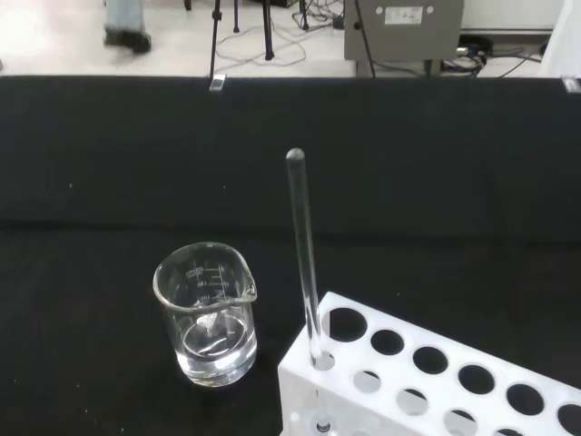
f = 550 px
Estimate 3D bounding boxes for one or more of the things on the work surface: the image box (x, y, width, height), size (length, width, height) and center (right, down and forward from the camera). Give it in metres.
clear glass beaker: [153, 242, 104, 145], [0.065, 0.064, 0.097], [-0.061, 0.077, 0.429] m

